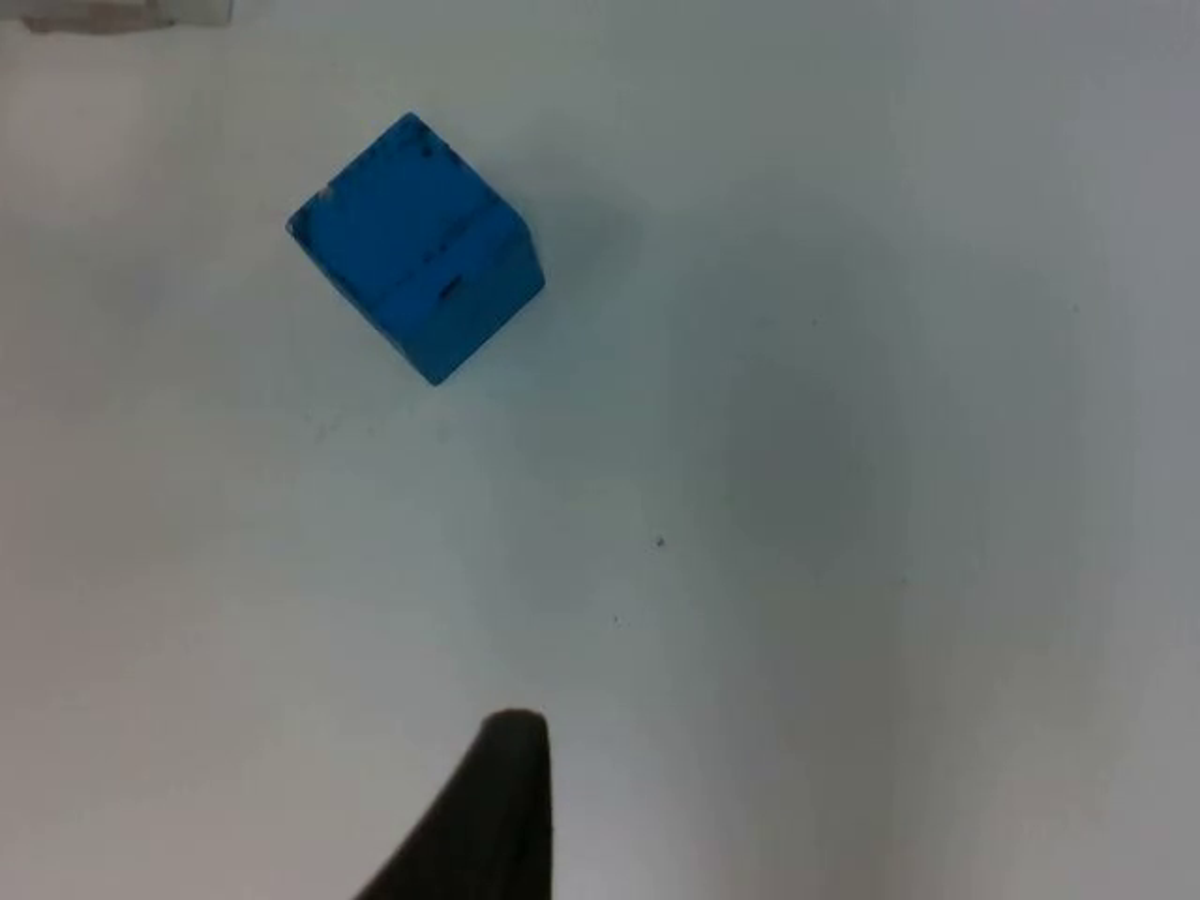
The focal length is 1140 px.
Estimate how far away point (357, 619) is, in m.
0.34
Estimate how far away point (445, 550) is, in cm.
34.8
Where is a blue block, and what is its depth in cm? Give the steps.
Location: (417, 246)
Edges: (347, 167), (500, 327)
Size in pixels = sqrt((500 - 347)^2 + (327 - 167)^2) = 221 px
Actual size: about 6.5 cm
Distance from the camera = focal length * actual size / size in pixels = 1140 * 6.5 / 221 = 33.5 cm
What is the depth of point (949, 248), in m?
0.36
